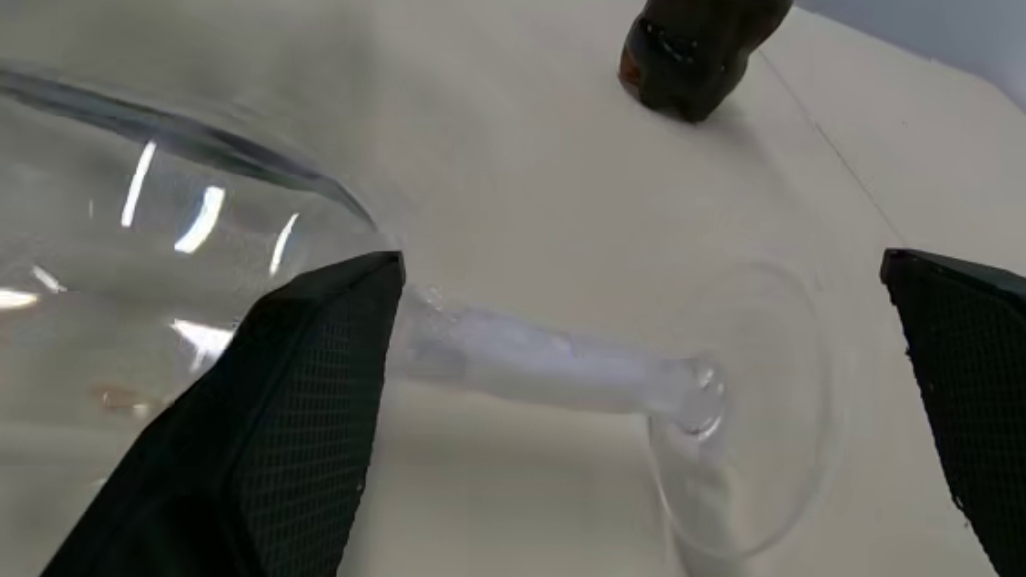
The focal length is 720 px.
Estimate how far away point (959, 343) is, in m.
0.083
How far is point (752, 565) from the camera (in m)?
0.180
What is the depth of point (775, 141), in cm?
39.9
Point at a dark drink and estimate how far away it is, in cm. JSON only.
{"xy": [717, 4], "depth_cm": 32.6}
